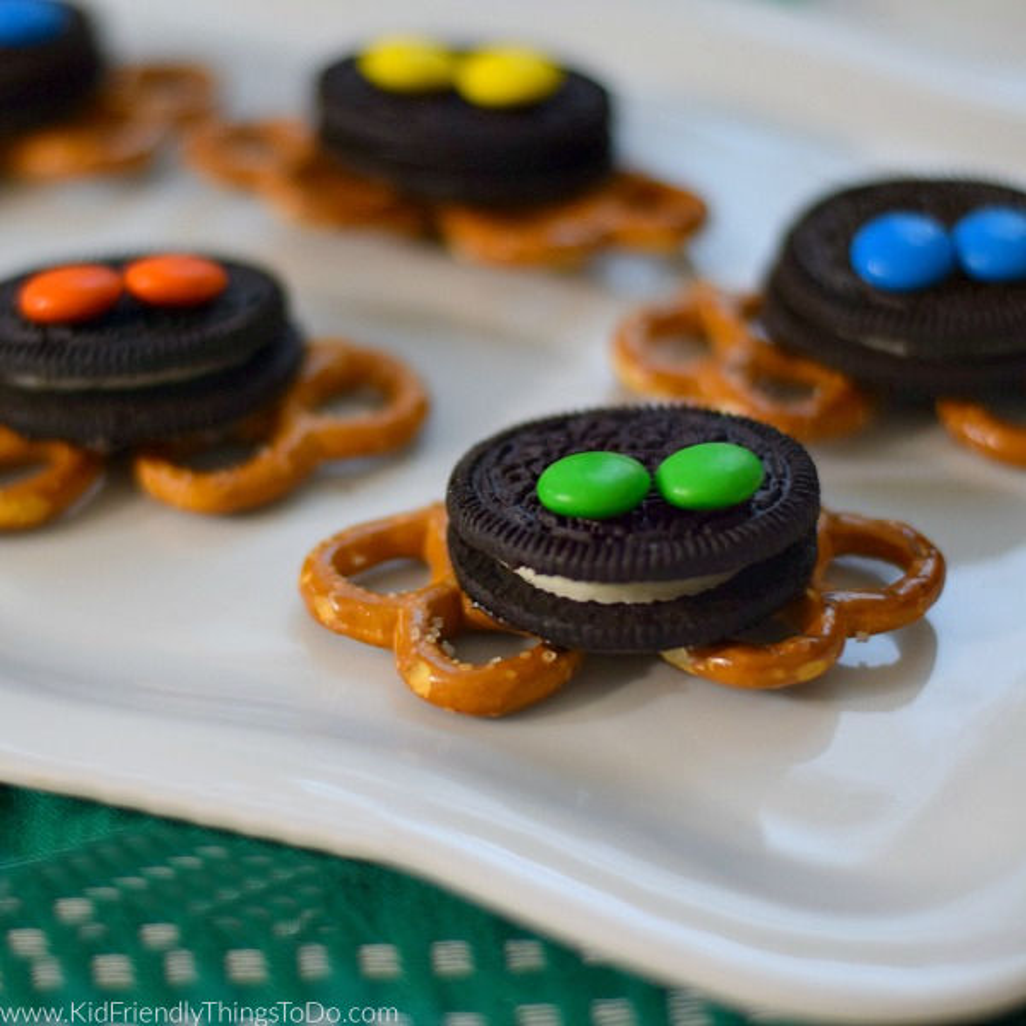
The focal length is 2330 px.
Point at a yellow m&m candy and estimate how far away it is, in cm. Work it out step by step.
Location: (507, 77)
Edges: (455, 77), (563, 76)
Size in pixels = √((563 − 455)² + (77 − 76)²) = 108 px
True size ≈ 1.6 cm
Depth = focal length × true size / size in pixels = 2330 × 1.6 / 108 = 34.5 cm
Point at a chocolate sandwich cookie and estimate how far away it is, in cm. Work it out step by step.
Location: (635, 525)
Edges: (450, 532), (816, 518)
Size in pixels = √((816 − 450)² + (532 − 518)²) = 366 px
True size ≈ 4.1 cm
Depth = focal length × true size / size in pixels = 2330 × 4.1 / 366 = 26.1 cm
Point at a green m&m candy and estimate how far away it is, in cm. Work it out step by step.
Location: (594, 484)
Edges: (537, 489), (650, 481)
Size in pixels = √((650 − 537)² + (489 − 481)²) = 113 px
True size ≈ 1.3 cm
Depth = focal length × true size / size in pixels = 2330 × 1.3 / 113 = 26.8 cm
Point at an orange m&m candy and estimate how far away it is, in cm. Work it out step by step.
Location: (175, 279)
Edges: (125, 279), (226, 281)
Size in pixels = √((226 − 125)² + (281 − 279)²) = 101 px
True size ≈ 1.3 cm
Depth = focal length × true size / size in pixels = 2330 × 1.3 / 101 = 30.0 cm
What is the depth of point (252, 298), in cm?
30.7
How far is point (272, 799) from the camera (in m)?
0.249
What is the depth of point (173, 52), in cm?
42.8
